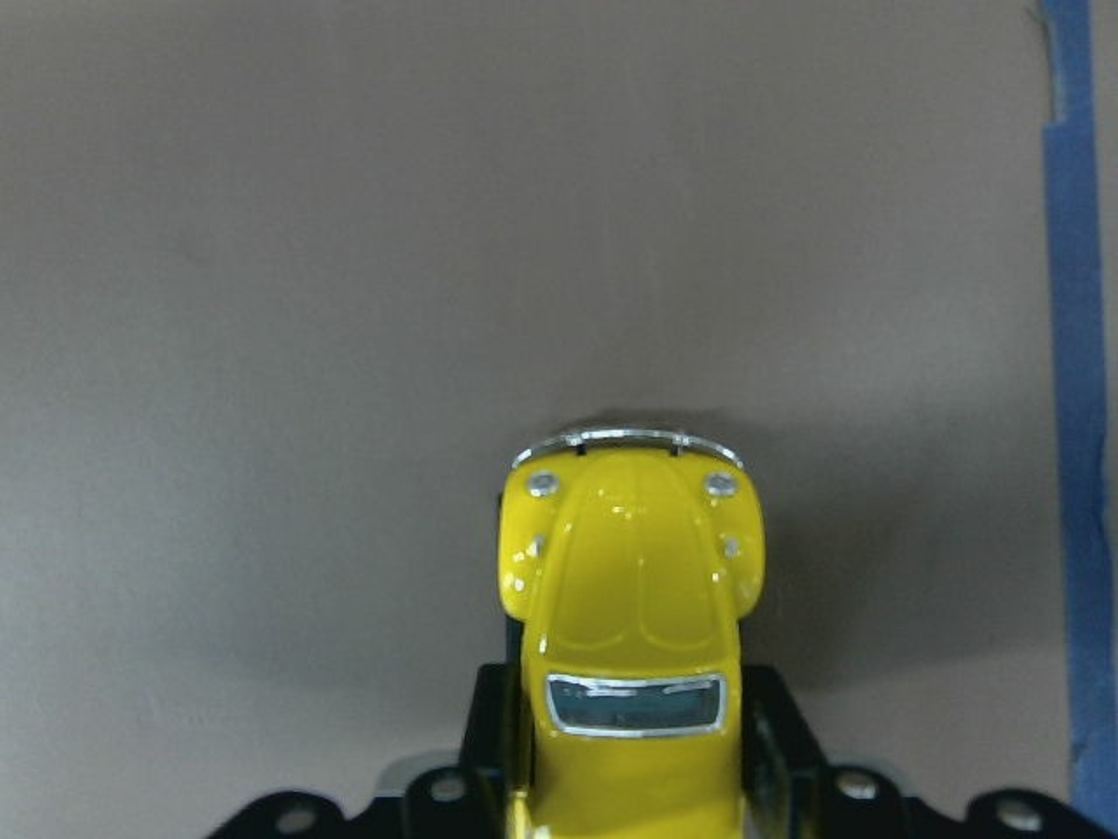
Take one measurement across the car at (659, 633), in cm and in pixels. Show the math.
Physical size ≈ 3.7 cm
Endpoints: (523, 633), (738, 633)
Size in the image = 738 - 523 = 215 px
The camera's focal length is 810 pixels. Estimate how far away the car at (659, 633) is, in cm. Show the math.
Depth = focal length · physical size / size in the image = 810 · 3.7 / 215 = 13.9 cm
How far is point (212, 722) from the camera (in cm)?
16.8
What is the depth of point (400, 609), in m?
0.17
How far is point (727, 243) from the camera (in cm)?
15.6
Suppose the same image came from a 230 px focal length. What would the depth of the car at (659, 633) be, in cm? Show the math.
Depth = focal length · physical size / size in the image = 230 · 3.7 / 215 = 4.0 cm
